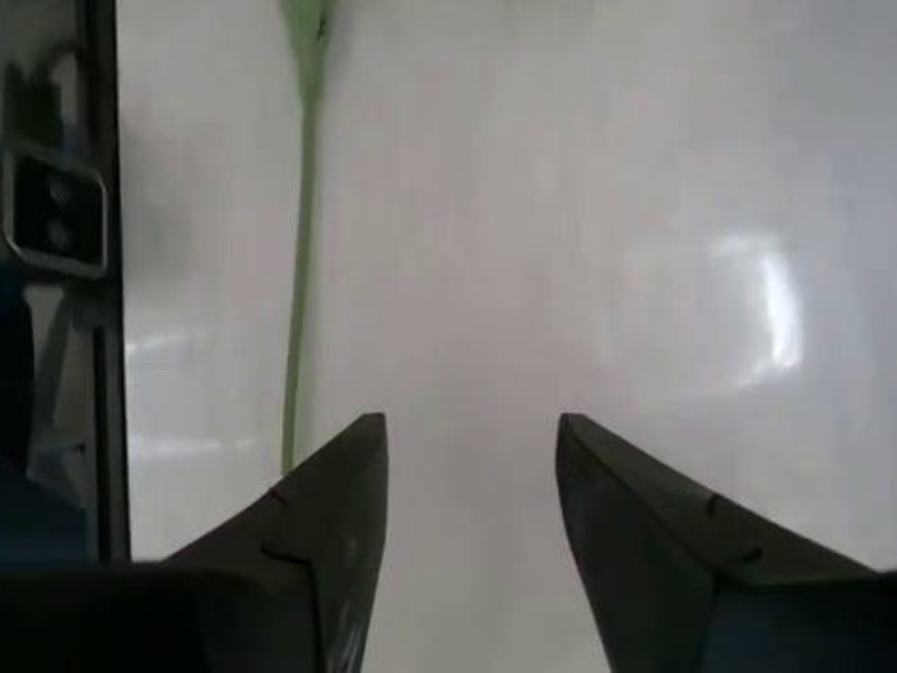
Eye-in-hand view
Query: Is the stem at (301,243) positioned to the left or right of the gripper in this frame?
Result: left
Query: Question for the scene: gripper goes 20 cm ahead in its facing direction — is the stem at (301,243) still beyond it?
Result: No
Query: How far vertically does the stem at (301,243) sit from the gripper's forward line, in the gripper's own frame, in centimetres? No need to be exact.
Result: up: 1
